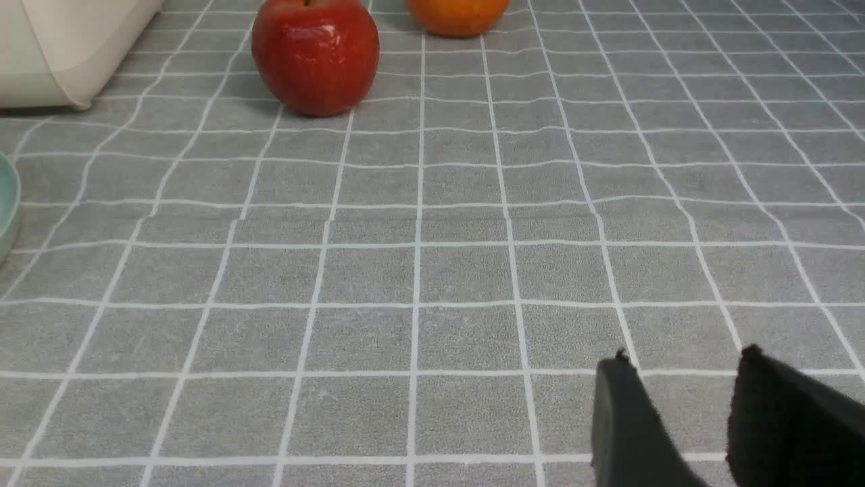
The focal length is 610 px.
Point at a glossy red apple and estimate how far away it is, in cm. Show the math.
Location: (315, 55)
Endpoints: (253, 58), (379, 58)
Span in the image = 379 - 253 = 126 px
True span ≈ 8.2 cm
Depth = focal length × true span / span in the image = 610 × 8.2 / 126 = 39.7 cm
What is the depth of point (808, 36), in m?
0.545
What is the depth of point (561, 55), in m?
0.514
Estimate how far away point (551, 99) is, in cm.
45.6
